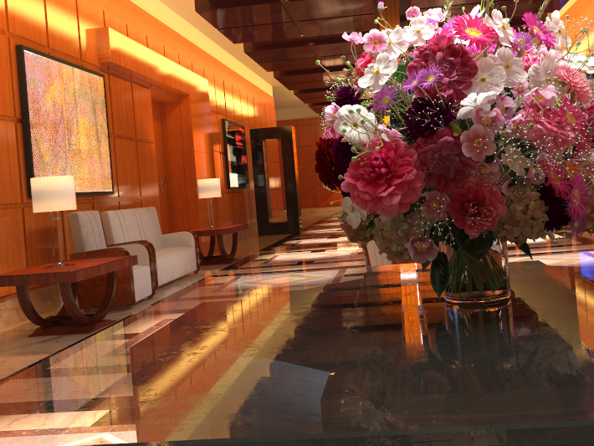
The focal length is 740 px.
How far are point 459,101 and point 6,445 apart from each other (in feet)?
3.01

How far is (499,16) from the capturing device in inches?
54.2

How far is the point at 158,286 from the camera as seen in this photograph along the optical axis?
886cm

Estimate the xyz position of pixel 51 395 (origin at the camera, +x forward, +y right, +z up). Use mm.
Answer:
(1086, -350, -245)

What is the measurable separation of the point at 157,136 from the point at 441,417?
11809mm

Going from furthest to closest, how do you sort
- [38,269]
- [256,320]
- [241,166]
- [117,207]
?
[241,166] → [117,207] → [38,269] → [256,320]

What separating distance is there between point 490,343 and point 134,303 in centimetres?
629

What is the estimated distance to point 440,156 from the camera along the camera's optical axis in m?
1.34

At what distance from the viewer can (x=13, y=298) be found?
22.5 feet

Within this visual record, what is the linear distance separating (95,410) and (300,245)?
1239cm

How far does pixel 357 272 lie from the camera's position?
225 cm

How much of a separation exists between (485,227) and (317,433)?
667 millimetres

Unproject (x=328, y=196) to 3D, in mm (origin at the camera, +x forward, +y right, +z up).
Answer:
(28674, 1220, 1041)

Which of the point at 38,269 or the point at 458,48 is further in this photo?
the point at 38,269

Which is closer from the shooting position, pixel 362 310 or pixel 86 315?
pixel 362 310

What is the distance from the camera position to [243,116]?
17.4 metres

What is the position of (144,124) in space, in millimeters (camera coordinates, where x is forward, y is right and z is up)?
(10528, -2152, 1396)

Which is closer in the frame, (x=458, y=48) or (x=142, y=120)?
(x=458, y=48)

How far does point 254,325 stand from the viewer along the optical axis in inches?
58.9

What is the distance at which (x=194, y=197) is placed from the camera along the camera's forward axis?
12.5 m

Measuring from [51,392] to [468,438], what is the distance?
0.63 meters

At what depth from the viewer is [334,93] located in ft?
59.0

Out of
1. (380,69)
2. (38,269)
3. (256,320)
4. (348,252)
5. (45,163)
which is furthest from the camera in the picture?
(348,252)
